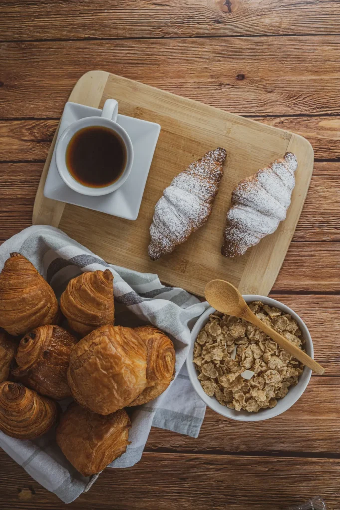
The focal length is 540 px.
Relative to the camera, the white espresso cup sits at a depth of 64 centimeters.
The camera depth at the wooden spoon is 64 centimeters.
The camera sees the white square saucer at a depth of 68 centimeters.
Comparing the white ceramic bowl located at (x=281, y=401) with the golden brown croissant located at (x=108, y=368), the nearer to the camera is the golden brown croissant.
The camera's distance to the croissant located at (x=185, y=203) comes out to 66 centimeters.
